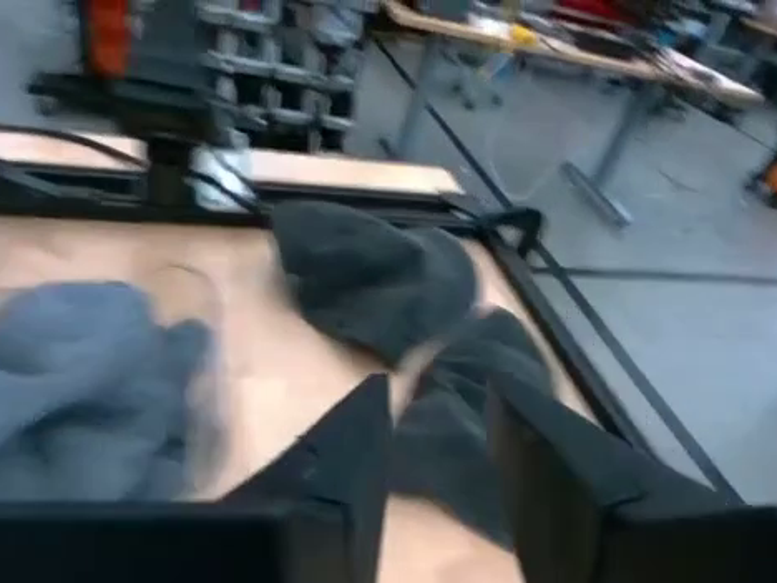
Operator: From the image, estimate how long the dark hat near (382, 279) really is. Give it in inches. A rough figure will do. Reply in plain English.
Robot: Judging from the image, the dark hat near (382, 279) is about 7 inches long.
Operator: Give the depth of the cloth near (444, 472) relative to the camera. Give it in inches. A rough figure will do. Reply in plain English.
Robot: The depth of the cloth near (444, 472) is 14 inches.
